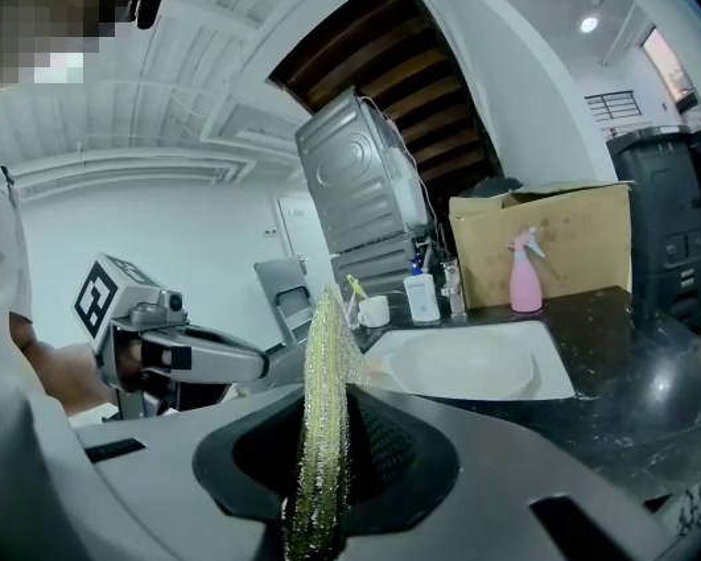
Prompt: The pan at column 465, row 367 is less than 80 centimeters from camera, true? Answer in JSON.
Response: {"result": true}

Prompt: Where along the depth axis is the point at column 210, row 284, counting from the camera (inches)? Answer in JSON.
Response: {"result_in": 70.0}

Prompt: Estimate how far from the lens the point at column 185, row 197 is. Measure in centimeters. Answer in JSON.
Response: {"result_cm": 166.2}

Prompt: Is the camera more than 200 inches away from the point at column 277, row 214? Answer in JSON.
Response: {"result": false}

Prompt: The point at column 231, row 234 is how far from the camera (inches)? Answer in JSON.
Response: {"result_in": 80.7}

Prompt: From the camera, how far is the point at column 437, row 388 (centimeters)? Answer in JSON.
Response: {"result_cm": 32.3}

